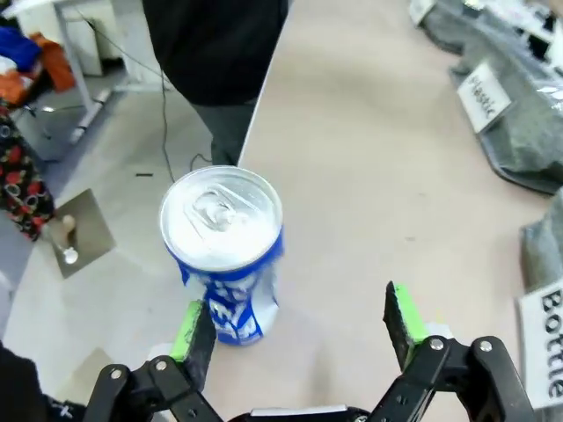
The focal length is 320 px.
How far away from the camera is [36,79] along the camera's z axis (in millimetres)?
1095

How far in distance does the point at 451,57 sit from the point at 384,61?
19.1cm

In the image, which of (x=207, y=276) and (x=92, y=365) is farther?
(x=92, y=365)

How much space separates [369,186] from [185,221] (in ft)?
0.742

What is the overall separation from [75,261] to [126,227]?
270 mm

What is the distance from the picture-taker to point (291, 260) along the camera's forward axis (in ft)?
0.852

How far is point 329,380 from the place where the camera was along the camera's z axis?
8.13 inches

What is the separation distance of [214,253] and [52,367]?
1.252 meters

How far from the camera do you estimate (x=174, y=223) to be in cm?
12.7

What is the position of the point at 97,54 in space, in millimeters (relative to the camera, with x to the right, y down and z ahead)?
(-1259, -1096, 1693)

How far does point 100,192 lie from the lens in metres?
1.321

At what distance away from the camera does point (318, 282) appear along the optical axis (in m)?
0.250

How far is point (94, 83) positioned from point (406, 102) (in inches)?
84.93

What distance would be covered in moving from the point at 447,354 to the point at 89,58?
7.945ft

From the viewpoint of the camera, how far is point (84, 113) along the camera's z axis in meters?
1.591

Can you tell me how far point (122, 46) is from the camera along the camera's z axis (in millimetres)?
1566

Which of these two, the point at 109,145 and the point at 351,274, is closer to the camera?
the point at 351,274

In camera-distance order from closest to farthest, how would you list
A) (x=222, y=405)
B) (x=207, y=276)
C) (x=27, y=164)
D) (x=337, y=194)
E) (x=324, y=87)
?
(x=207, y=276) → (x=222, y=405) → (x=337, y=194) → (x=324, y=87) → (x=27, y=164)

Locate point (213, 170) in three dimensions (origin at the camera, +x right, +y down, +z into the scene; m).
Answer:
(-0.032, -0.021, 0.142)

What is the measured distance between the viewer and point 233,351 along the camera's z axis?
21.4 cm

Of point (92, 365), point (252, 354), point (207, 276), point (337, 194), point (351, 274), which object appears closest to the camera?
point (207, 276)

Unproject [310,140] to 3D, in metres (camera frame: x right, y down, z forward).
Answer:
(0.030, -0.084, 0.343)

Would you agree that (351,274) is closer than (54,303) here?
Yes
